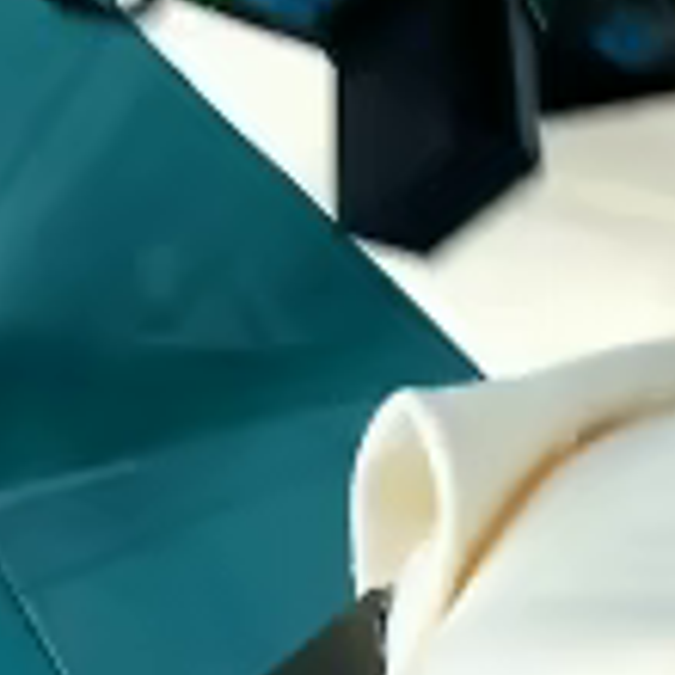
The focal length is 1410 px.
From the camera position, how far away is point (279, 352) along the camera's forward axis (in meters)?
0.526

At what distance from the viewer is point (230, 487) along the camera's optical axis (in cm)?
54.0

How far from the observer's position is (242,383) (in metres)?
0.538

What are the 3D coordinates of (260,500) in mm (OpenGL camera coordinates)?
(-29, -62, -530)

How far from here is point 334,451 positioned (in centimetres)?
50.8

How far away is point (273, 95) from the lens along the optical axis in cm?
52.8

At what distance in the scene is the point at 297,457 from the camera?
520 mm

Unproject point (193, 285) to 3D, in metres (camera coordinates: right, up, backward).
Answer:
(-0.057, 0.020, -0.555)

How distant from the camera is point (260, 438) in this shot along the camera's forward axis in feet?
1.742

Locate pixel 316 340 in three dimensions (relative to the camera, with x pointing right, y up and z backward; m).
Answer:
(-0.008, -0.001, -0.516)

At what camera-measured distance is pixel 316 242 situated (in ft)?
1.701

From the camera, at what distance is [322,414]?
1.683 ft
